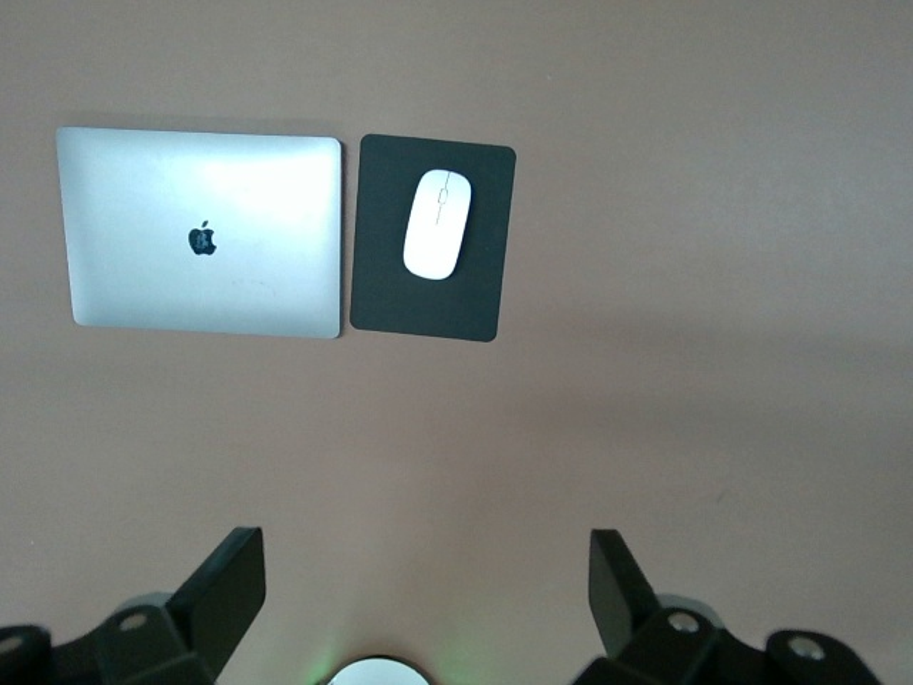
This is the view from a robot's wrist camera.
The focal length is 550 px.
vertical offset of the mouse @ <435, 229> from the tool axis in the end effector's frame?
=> Move the gripper 15.0 cm up.
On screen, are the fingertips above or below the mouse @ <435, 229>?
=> The fingertips appear below the mouse @ <435, 229> in the 2D image.
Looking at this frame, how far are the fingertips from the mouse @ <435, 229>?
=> It's 45.0 cm.
